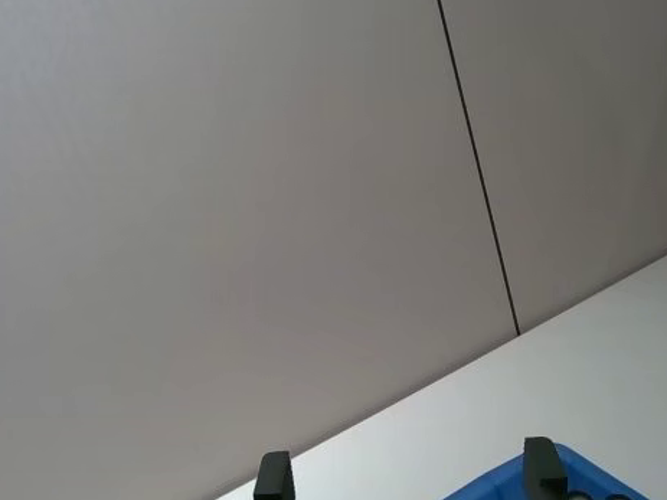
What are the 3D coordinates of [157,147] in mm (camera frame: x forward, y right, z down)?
(469, -140, -81)

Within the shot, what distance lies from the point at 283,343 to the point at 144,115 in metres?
0.23

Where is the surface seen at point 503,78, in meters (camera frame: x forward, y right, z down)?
(0.583, 0.177, -0.178)

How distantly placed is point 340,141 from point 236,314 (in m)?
0.18

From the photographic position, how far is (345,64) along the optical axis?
0.52 m

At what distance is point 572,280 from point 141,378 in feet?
1.57

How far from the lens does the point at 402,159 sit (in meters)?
0.55

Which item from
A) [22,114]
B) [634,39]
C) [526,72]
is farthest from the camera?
[634,39]

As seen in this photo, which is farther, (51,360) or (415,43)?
(415,43)

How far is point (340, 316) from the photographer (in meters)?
0.54

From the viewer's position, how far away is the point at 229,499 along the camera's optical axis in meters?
0.49

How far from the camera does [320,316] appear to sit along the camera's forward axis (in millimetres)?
536

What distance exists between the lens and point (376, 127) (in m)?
0.54

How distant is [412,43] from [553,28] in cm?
17.3

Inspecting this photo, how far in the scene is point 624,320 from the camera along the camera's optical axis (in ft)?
1.92

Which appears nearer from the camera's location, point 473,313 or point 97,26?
point 97,26

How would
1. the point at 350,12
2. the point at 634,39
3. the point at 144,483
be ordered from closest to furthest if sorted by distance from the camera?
the point at 144,483, the point at 350,12, the point at 634,39

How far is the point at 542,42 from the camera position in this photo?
594 millimetres

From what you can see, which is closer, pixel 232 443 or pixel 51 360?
pixel 51 360

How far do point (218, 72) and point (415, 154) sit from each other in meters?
0.20

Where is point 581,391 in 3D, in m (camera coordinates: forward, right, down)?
(0.493, 0.224, 0.128)

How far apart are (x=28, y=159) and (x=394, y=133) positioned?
30.6 centimetres

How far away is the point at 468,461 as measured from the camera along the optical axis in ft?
1.48
